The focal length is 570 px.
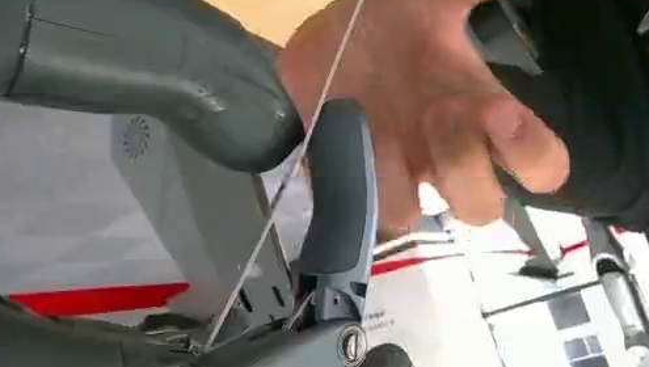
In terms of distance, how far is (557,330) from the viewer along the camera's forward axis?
5.45 m

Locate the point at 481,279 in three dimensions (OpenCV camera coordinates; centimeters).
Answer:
(162.4, 100.9, 593.8)

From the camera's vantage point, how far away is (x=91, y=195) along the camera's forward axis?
9.247ft

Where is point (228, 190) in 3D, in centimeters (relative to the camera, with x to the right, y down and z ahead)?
(-21.0, 1.7, 122.7)

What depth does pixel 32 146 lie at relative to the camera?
218.4cm

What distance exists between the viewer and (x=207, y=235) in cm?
110.3

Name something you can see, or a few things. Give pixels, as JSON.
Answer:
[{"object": "thin white card", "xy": [255, 251]}]

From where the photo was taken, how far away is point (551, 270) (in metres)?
3.48

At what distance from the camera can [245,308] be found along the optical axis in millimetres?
1066

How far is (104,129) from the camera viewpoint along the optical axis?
7.514ft

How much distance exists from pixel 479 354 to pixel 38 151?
450.0cm

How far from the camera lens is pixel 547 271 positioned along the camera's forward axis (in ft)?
11.47
